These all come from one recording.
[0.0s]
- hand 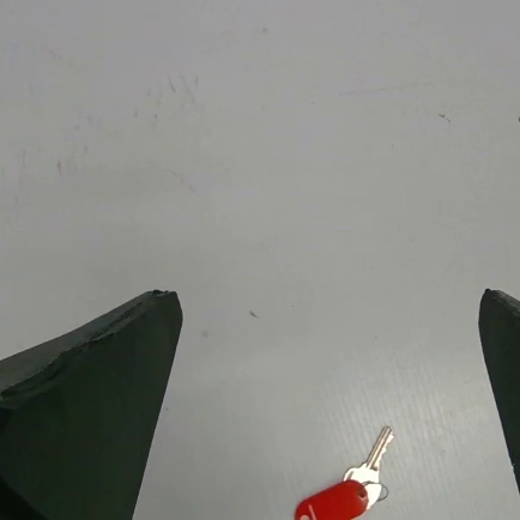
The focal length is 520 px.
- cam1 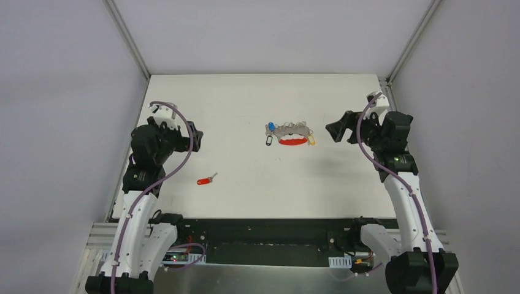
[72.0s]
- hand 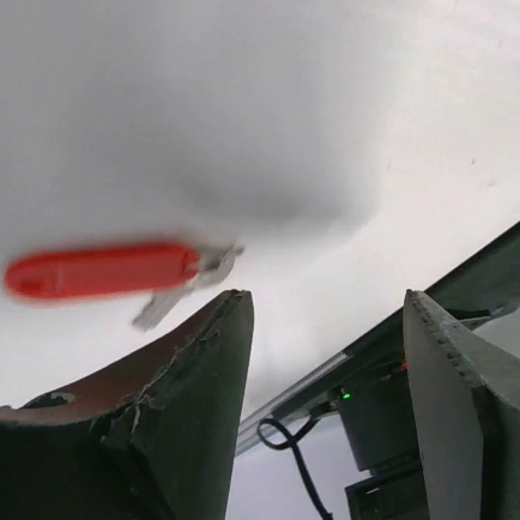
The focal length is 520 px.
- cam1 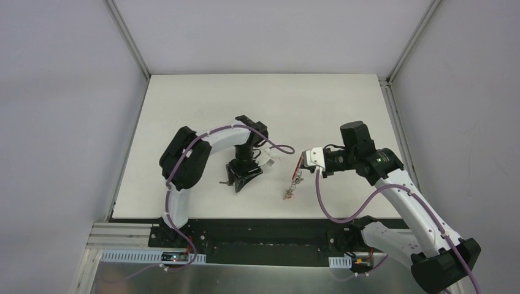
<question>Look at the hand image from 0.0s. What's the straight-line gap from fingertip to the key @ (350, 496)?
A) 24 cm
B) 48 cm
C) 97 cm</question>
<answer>A</answer>
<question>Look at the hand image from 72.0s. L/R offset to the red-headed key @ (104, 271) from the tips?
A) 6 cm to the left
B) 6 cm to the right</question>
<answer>A</answer>
